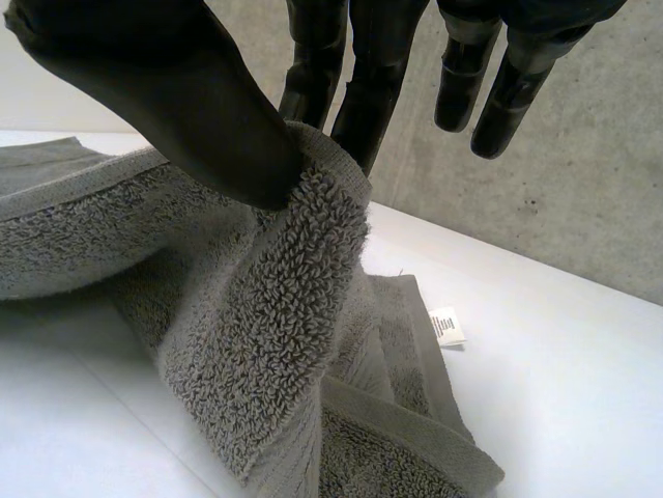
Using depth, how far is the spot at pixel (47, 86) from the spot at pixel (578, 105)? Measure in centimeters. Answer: Close to 85.6 centimeters.
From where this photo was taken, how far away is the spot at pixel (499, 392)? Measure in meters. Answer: It's 0.277 meters away.
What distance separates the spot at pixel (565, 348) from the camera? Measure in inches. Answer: 14.0 inches.
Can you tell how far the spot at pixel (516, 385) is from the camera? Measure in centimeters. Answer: About 28.9 centimeters from the camera.
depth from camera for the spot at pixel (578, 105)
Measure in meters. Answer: It's 0.522 meters away.
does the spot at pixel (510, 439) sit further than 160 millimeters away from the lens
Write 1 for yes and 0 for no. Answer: 1
